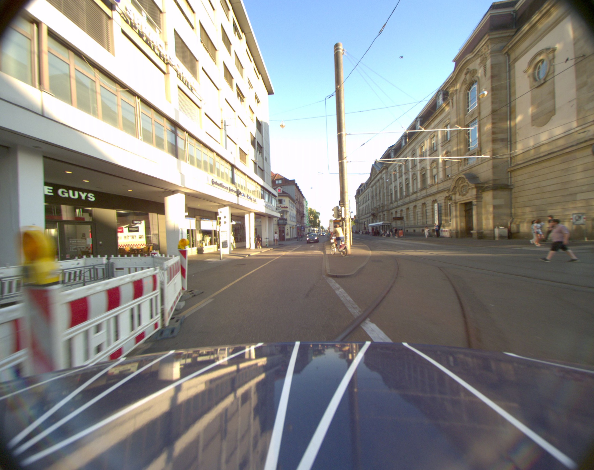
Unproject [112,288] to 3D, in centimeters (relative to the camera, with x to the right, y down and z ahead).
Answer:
(-581, 159, 653)

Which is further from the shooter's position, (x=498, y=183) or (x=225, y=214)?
(x=498, y=183)

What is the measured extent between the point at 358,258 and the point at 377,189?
178 feet

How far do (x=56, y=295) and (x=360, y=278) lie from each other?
27.3ft

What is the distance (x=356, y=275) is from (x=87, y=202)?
13.0 m

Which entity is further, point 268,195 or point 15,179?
point 268,195

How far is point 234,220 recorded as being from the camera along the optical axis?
2651 cm

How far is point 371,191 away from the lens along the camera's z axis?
67005 mm

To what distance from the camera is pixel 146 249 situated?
14370 millimetres

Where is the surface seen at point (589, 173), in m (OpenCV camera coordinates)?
(18.57, -4.03, 13.31)

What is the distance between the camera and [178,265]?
5199 mm

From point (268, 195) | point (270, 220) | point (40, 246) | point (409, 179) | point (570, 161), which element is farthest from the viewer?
point (409, 179)

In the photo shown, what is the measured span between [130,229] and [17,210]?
35.8ft

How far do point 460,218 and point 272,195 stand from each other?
2342cm

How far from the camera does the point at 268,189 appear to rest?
26992 mm

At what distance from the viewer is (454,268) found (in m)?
7.89

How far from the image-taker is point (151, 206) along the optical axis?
46.0 feet

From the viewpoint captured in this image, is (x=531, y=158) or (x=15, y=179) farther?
(x=531, y=158)

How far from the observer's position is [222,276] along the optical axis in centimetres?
891

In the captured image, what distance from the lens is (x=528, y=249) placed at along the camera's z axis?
11.5 m

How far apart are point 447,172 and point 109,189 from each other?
33961mm

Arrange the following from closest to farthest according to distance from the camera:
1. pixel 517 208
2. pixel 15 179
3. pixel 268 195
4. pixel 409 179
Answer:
pixel 15 179
pixel 517 208
pixel 268 195
pixel 409 179

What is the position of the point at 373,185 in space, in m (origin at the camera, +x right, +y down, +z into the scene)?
(23.25, -15.83, 64.08)
